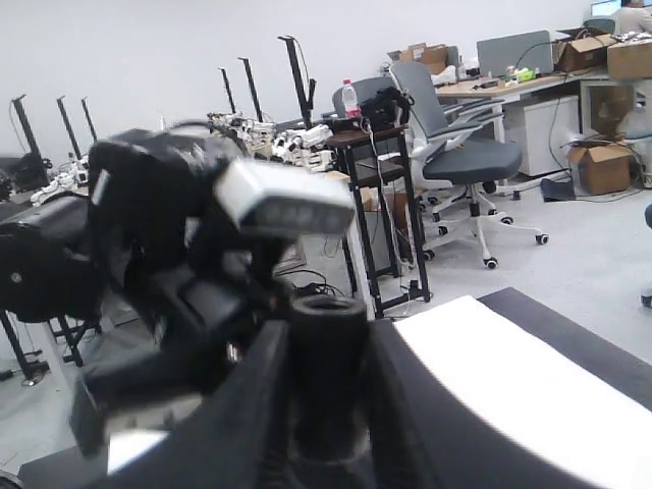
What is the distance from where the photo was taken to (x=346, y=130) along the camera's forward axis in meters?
2.221

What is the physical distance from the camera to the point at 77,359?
2464 millimetres

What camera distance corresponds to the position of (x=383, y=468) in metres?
0.096

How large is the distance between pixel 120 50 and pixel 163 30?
1.167 ft

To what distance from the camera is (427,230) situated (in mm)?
3115

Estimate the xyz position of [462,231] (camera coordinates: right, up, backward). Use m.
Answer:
(0.790, -0.066, -2.920)

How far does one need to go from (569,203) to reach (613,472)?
2.971m

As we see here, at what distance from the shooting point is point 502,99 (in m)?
3.301

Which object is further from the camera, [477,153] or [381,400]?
[477,153]

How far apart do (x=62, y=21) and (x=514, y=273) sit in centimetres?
348.7

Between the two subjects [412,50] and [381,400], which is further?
[412,50]

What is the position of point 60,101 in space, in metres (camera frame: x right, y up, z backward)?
(-1.950, 0.873, -3.696)

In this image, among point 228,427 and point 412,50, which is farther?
point 412,50

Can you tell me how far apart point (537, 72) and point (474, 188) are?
1.333 m

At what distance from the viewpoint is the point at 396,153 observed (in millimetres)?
2360

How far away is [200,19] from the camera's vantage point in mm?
3919

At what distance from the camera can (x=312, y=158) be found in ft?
6.794
